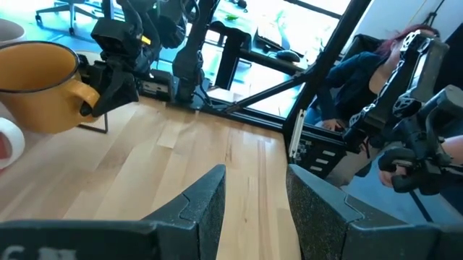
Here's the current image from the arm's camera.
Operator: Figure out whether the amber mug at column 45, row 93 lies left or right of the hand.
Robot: Left.
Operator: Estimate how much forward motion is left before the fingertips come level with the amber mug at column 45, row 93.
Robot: About 201 millimetres.
